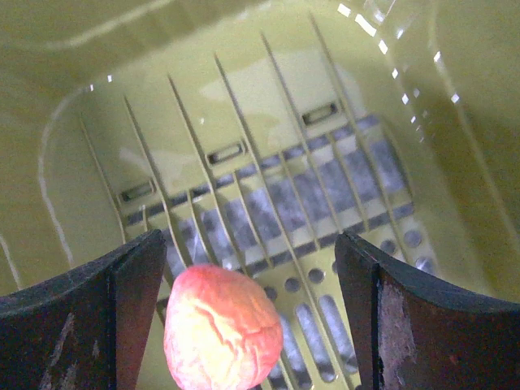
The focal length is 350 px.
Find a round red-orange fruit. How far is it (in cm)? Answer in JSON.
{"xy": [224, 331], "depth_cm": 16.4}
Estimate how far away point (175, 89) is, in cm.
22.4
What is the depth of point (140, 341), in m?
0.120
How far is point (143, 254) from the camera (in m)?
0.124
